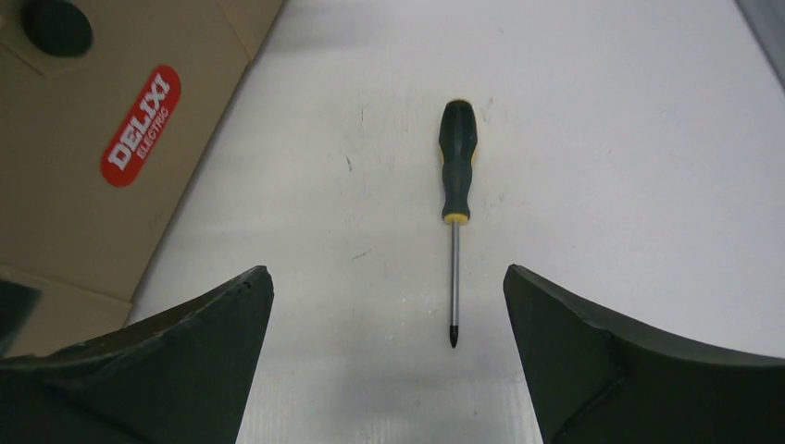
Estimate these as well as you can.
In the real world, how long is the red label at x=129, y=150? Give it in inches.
The length of the red label at x=129, y=150 is about 3.0in.

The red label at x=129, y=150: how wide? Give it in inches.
The red label at x=129, y=150 is approximately 0.9in in width.

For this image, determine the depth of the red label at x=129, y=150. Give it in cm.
From where the picture was taken, the red label at x=129, y=150 is about 22.1cm away.

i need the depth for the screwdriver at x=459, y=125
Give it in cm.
Seen from the camera, the screwdriver at x=459, y=125 lies at a depth of 25.3cm.

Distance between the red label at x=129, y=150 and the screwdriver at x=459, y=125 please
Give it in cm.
The direct distance between the red label at x=129, y=150 and the screwdriver at x=459, y=125 works out to 19.3cm.

